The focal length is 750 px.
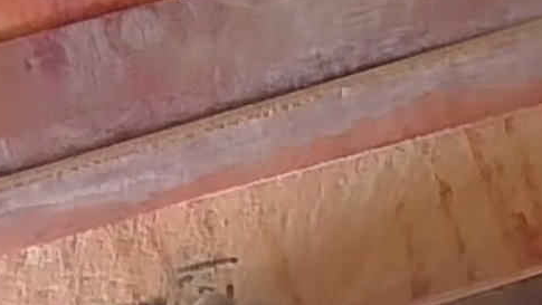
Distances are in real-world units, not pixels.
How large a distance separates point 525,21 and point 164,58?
0.21 metres

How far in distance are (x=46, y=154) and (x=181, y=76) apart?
0.309 ft

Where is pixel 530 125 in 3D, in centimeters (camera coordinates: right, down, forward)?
(16.3, -1.7, 46.8)

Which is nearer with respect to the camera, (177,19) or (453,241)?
(177,19)

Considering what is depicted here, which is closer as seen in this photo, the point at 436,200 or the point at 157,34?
the point at 157,34

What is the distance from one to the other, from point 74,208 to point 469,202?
9.31 inches

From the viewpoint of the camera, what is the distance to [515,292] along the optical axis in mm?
396

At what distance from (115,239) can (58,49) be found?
5.10 inches

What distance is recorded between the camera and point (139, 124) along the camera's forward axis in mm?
426

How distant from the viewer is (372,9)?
1.309ft

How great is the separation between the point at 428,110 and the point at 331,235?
9.7 centimetres

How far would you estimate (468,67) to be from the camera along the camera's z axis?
422mm

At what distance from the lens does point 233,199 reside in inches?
18.27

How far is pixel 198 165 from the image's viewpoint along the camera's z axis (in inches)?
16.79

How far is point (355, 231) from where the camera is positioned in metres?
0.46

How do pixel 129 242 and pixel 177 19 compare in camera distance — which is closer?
pixel 177 19

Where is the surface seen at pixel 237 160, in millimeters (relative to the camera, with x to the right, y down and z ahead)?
(-19, 4, 431)

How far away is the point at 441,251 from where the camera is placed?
1.509ft

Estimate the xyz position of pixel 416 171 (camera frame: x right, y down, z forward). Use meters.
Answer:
(0.090, 0.012, 0.464)

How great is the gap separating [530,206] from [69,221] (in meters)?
0.28

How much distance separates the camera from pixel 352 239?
0.46 metres
